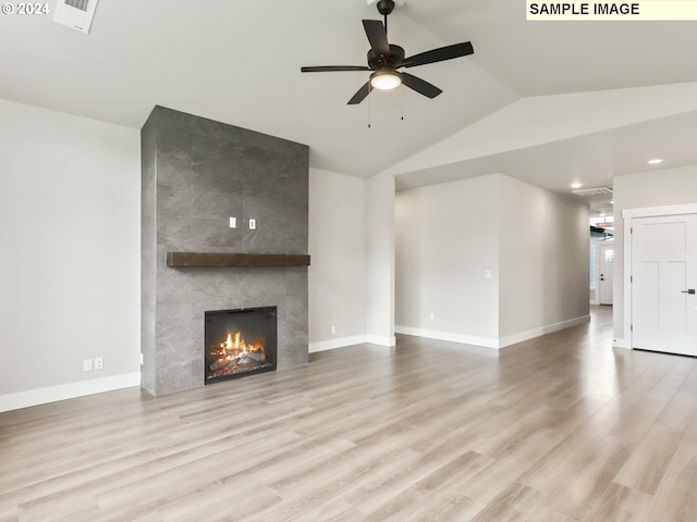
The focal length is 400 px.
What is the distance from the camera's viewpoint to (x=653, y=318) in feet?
20.0

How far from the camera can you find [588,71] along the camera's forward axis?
12.8 feet

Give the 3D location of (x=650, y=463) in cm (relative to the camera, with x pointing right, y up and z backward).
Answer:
(200, -135, -262)

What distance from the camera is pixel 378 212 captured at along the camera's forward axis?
21.7 feet

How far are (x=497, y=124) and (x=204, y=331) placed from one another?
442 cm

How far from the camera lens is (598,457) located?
270cm

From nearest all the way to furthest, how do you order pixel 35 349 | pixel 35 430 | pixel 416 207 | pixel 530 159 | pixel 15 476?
pixel 15 476 → pixel 35 430 → pixel 35 349 → pixel 530 159 → pixel 416 207

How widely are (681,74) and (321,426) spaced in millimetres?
4558

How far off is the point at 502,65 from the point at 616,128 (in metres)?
1.43

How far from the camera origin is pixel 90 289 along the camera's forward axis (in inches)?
160

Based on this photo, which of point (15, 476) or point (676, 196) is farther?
point (676, 196)

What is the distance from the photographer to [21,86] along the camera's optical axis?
3.45 meters

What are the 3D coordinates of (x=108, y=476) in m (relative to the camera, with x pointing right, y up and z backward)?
(-1.49, -1.35, -2.46)

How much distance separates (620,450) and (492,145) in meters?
3.75

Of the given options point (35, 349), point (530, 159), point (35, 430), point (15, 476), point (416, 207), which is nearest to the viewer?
point (15, 476)

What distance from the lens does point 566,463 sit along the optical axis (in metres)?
2.62

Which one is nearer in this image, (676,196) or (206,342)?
(206,342)

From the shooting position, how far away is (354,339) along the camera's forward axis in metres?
6.57

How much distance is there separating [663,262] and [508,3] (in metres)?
5.03

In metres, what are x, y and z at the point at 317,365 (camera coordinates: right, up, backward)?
(-0.40, -1.37, -5.17)

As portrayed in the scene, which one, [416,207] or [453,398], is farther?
[416,207]

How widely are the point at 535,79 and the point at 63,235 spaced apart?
16.9 feet

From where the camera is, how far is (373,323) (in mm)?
6691
